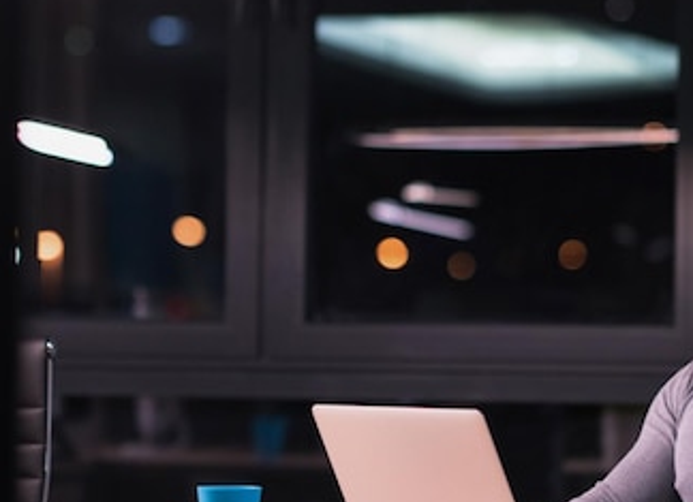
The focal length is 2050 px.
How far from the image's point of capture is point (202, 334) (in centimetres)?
509

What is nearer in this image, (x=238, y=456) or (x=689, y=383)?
(x=689, y=383)

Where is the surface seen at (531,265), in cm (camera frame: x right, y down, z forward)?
(49, 4, 546)

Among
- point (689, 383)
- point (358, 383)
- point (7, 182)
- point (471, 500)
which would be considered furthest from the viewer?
point (358, 383)

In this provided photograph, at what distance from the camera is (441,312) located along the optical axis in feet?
17.5

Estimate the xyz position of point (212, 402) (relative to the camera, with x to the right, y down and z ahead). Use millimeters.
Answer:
(-355, 403, 5440)

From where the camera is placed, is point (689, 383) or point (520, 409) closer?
point (689, 383)

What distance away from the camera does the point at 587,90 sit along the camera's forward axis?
5.46 m

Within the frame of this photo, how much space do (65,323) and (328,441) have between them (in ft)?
8.70

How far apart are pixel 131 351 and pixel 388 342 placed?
66 centimetres

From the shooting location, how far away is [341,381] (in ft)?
16.4

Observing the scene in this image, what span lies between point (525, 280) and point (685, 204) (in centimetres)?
72

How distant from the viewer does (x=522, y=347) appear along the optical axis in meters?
4.95

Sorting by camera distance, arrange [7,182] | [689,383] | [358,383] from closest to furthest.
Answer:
1. [7,182]
2. [689,383]
3. [358,383]

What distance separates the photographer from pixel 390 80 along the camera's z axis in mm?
5529

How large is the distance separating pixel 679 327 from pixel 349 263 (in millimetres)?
971

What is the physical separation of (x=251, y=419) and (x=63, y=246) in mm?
848

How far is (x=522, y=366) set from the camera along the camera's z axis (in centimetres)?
493

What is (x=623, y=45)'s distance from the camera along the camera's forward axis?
5178 millimetres

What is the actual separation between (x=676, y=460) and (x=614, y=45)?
2185mm

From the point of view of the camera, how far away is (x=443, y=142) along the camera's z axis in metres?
5.74

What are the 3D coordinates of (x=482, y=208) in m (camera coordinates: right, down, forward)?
(0.37, -0.12, 5.62)

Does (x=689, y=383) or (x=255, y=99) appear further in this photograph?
(x=255, y=99)
